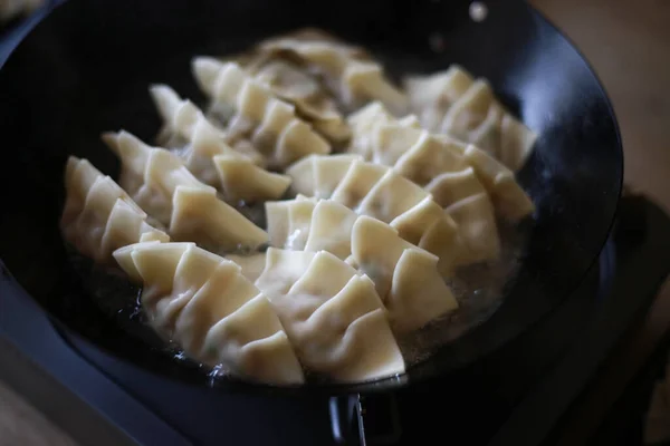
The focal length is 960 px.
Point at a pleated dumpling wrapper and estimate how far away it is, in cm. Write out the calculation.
Pixel: (210, 311)
Edge pixels: (125, 246), (302, 380)
Apparent size = sqrt((302 - 125)^2 + (380 - 246)^2) = 222 px
True size: about 8.3 cm
Depth = focal length * true size / apparent size = 960 * 8.3 / 222 = 35.9 cm
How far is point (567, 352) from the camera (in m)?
0.380
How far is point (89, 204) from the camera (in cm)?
39.3
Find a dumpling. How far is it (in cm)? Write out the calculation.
Pixel: (375, 260)
Edge pixels: (288, 202), (449, 311)
Apparent size = sqrt((449 - 288)^2 + (311 - 202)^2) = 194 px
True size: about 7.7 cm
Depth = focal length * true size / apparent size = 960 * 7.7 / 194 = 38.1 cm
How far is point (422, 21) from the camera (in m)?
0.496
